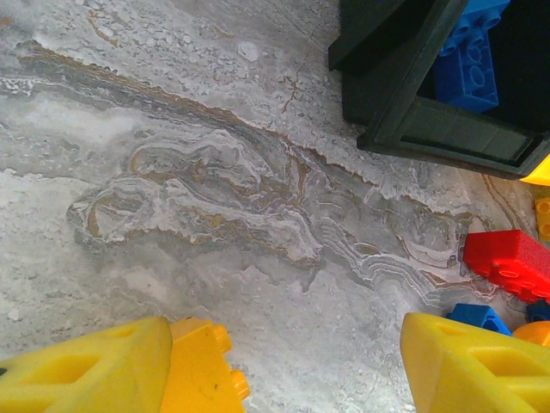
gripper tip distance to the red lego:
15.4 cm
